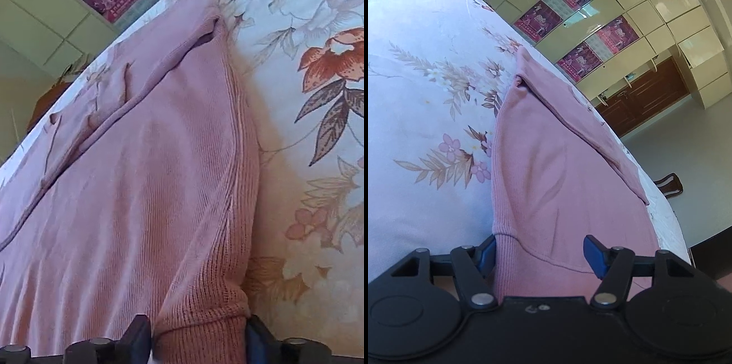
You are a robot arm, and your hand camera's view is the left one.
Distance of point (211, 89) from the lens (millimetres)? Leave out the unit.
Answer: 278
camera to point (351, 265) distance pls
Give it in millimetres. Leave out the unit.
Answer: 137
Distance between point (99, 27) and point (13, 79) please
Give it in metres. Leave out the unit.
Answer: 0.669
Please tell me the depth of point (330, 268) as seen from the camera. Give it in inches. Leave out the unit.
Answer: 5.6
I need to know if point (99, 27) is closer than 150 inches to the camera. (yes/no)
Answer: Yes.
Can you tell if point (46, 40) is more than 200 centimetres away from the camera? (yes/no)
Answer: Yes.
